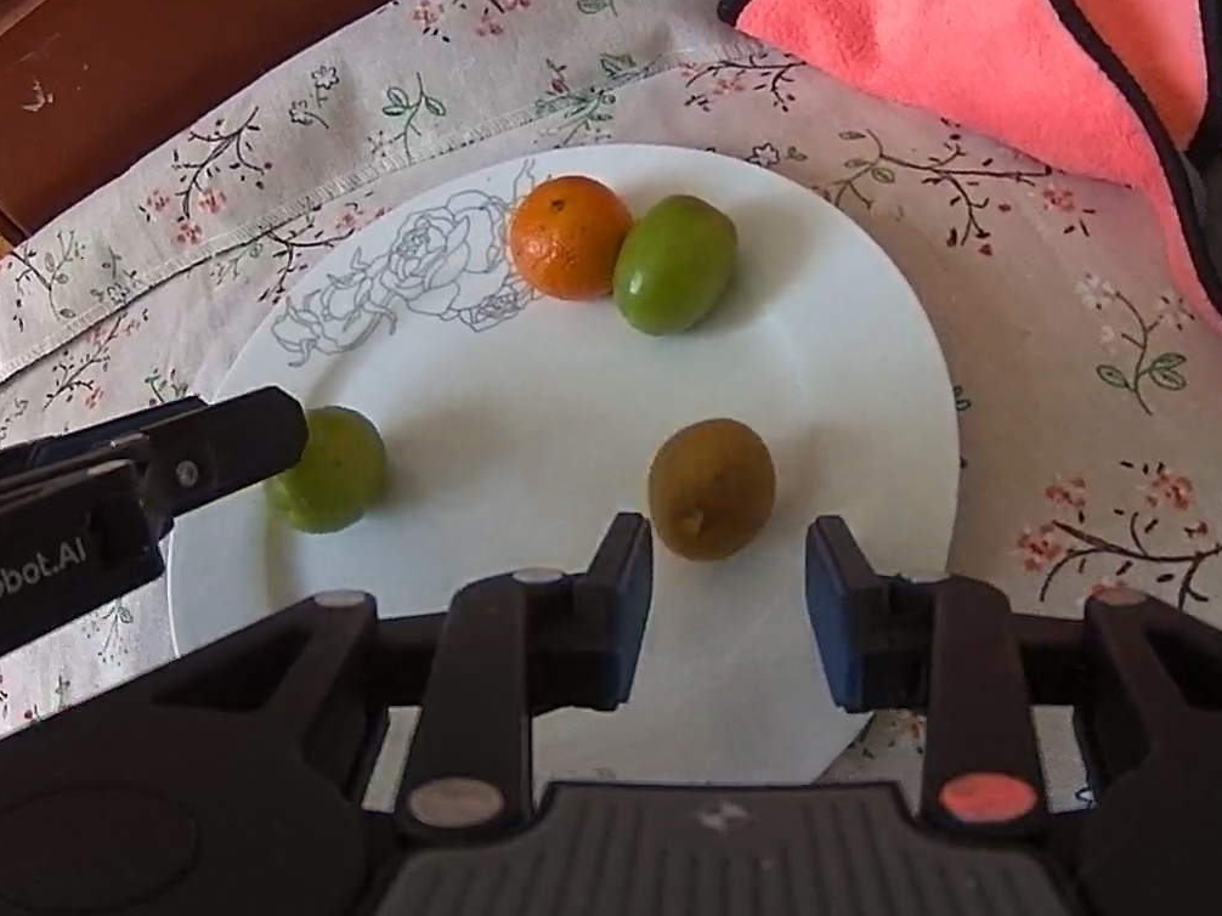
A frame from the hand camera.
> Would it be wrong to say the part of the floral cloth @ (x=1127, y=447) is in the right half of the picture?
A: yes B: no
B: no
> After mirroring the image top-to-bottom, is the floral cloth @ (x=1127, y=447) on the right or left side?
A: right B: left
A: right
